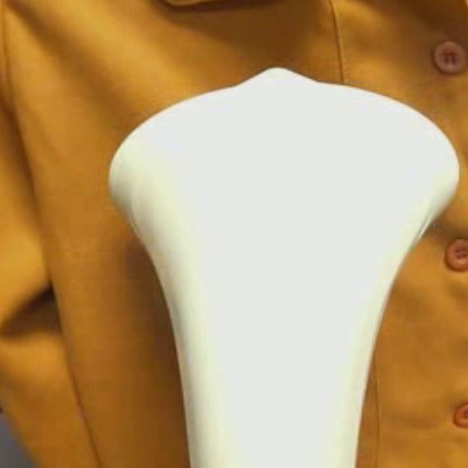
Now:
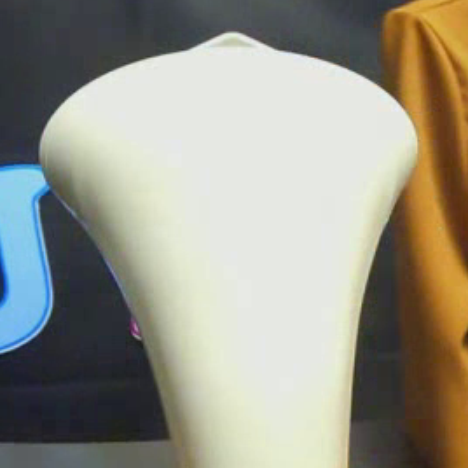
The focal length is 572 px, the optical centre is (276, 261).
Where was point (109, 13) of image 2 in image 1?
out of view
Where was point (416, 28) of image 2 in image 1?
out of view
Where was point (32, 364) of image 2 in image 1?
out of view
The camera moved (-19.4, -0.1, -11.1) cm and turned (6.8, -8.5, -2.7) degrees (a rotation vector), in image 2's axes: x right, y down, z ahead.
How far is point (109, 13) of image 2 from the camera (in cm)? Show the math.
Same point in image 1: out of view, so can't triangulate
Depth by eye ≈ 76.2 cm
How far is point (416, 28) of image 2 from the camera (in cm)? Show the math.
Same point in image 1: out of view, so can't triangulate
Depth by eye ≈ 34.0 cm
